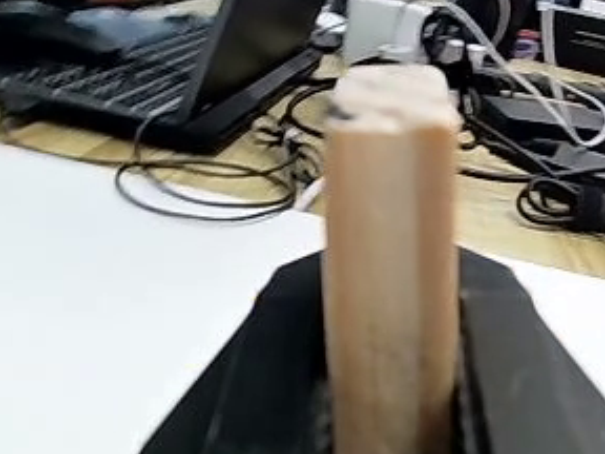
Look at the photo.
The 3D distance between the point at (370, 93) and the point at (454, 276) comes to 2.0 cm.
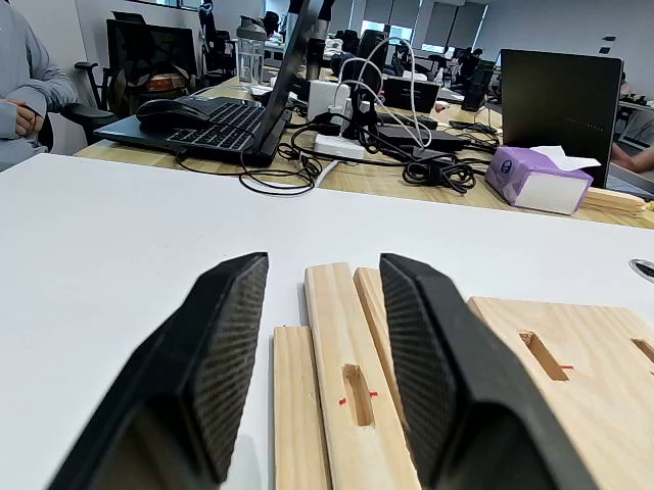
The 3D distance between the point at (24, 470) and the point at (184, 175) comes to 33.7 cm.
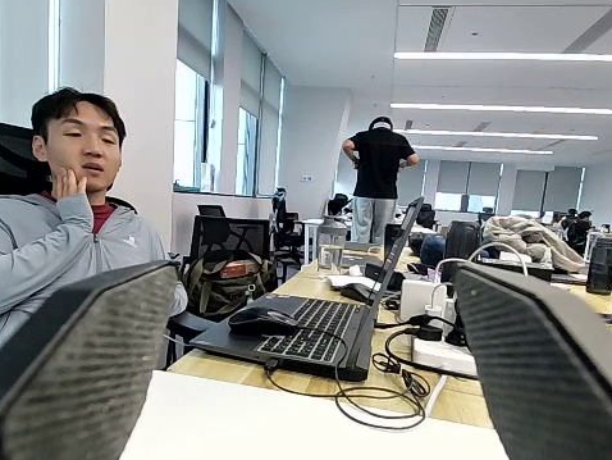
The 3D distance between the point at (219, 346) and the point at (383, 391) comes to 23.9 cm.
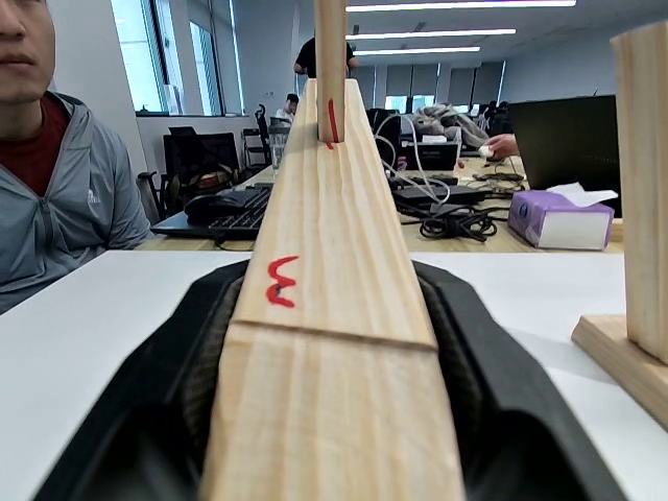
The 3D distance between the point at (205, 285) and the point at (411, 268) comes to 5.0 cm.
